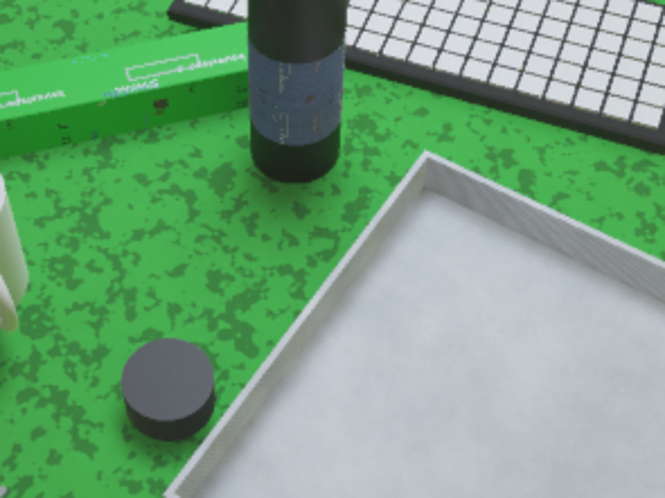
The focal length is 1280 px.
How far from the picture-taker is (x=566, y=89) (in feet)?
2.892

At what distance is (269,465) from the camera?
2.389 feet

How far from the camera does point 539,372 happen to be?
77.0 centimetres

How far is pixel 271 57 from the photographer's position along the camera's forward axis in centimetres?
75.5

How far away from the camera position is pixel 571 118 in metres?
0.872

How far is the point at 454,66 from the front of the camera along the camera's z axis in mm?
891
